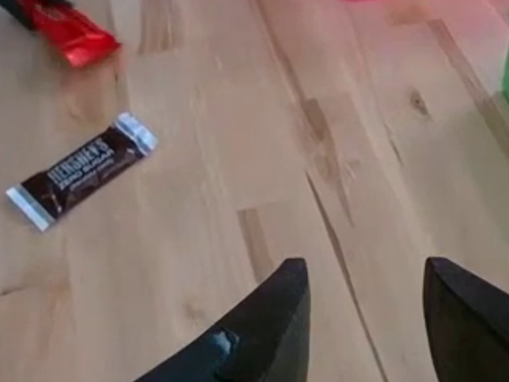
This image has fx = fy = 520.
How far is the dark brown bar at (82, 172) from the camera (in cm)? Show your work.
Real span ≈ 7.9 cm
Opposite edges: (21, 213), (148, 129)
Span in pixels = √((148 − 21)² + (213 − 129)²) = 152 px
Distance from the camera = focal length × real span ÷ span in pixels = 520 × 7.9 ÷ 152 = 27.0 cm
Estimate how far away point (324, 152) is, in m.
0.303
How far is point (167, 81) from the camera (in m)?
0.322
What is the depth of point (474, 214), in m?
0.289
